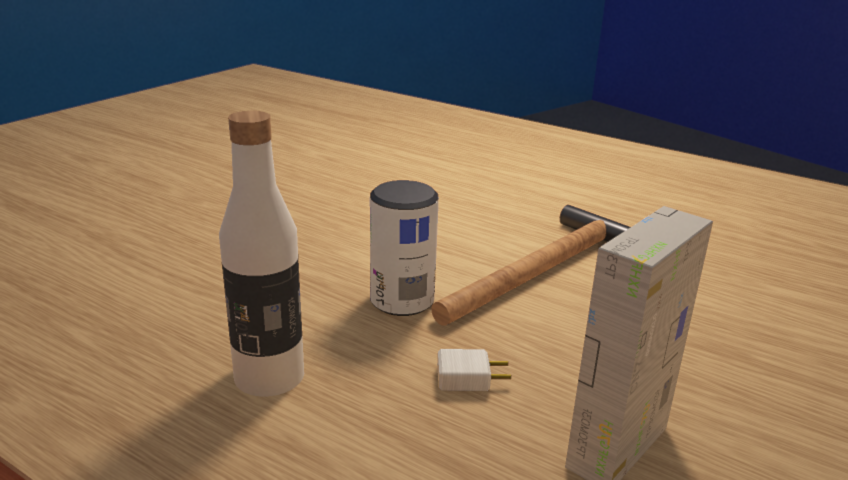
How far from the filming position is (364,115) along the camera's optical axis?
1.331m

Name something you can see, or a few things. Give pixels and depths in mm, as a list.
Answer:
- can (403, 246): 688 mm
- bottle (260, 266): 555 mm

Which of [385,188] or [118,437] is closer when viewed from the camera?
[118,437]

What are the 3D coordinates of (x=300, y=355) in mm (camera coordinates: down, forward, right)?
(98, 618, -104)

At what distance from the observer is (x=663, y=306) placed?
1.581ft

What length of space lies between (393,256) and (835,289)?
19.44 inches

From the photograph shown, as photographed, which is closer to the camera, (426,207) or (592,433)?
(592,433)

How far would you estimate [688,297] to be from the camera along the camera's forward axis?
519mm

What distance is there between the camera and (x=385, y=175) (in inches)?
42.01

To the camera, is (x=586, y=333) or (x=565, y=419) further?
(x=565, y=419)

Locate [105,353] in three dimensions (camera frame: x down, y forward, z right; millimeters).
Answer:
(102, 656, -286)

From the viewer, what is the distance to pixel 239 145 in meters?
0.529

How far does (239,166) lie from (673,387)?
1.211 ft

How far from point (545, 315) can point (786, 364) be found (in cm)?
22.4

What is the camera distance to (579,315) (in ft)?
2.421

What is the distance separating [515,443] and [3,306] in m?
0.517

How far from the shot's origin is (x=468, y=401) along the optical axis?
61.1cm

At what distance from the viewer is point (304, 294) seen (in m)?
0.758
